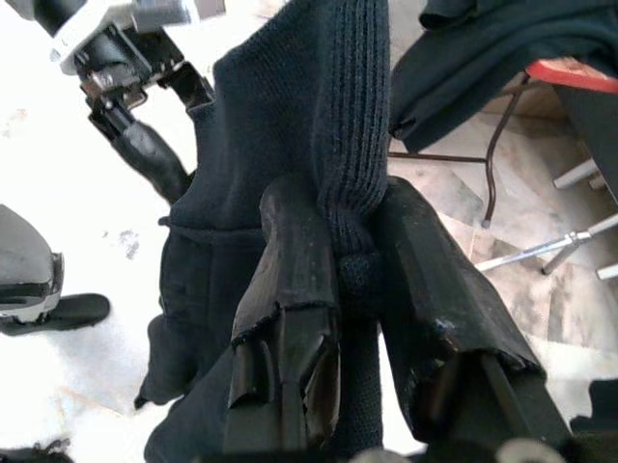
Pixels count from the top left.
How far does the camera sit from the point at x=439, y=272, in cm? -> I'd estimate 6.2 centimeters.
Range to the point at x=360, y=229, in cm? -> Looks like 7.6 centimeters.
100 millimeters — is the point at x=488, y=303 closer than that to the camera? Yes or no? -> yes
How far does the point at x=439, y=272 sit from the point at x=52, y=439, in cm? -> Best guess: 90.3 centimeters.
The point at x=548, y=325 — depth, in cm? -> The depth is 122.0 centimeters.
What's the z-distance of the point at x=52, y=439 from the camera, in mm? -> Somewhere near 714 millimeters.
